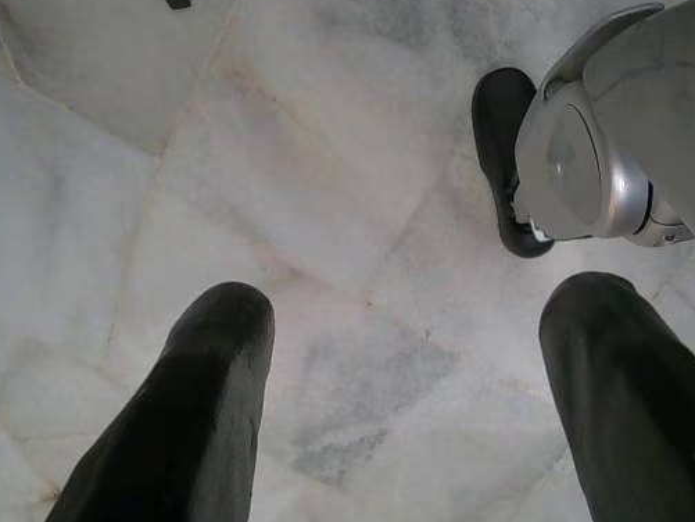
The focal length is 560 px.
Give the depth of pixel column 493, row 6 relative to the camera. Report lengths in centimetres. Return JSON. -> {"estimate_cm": 53.4}
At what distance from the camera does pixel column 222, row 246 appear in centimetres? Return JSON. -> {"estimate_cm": 62.5}
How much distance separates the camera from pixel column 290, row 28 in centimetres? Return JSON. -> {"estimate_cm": 56.0}
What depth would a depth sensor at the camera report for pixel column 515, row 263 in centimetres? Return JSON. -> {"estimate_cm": 59.7}
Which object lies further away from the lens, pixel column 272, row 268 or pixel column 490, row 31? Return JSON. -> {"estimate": "pixel column 272, row 268"}
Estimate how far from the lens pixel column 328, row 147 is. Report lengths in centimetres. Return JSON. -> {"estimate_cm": 58.6}
